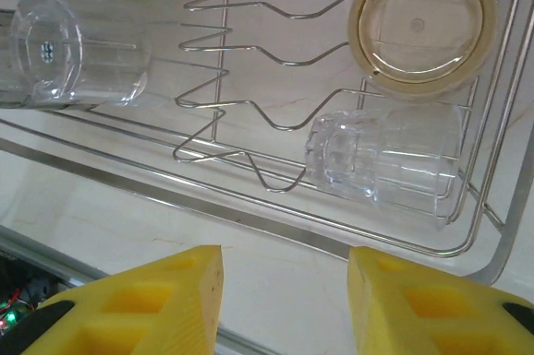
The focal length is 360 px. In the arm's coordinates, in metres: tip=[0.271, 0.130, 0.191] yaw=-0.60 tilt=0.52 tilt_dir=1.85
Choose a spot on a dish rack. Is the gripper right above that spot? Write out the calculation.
Dish rack: pixel (182, 165)
Spot straight below the gripper: (368, 169)
Offset right in the image ~ -0.184 m
Offset up in the image ~ -0.031 m
Image right, in the arm's axes = (cos(yaw), sin(yaw)) = (cos(-0.60), sin(-0.60)) = (0.825, -0.565)
Image up, in the arm's axes = (-sin(yaw), cos(yaw)) = (0.565, 0.825)
Move = offset right * image right + offset up * image up = -0.184 * (0.825, -0.565) + (-0.031) * (0.565, 0.825) = (-0.169, 0.078) m
New position = tip + move = (0.271, 0.130) + (-0.169, 0.078) = (0.102, 0.208) m
Length of the move = sqrt((-0.169)**2 + 0.078**2) = 0.186 m
Lined up (within 0.02 m)? 0.186 >= 0.02, so no
